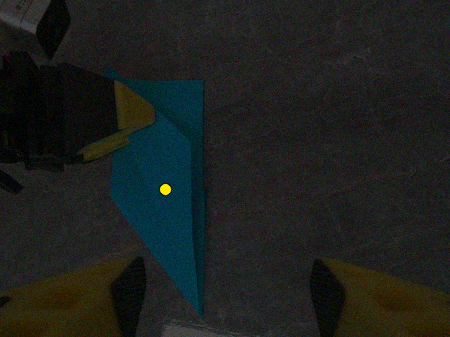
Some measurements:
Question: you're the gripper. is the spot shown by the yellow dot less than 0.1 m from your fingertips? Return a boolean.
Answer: False

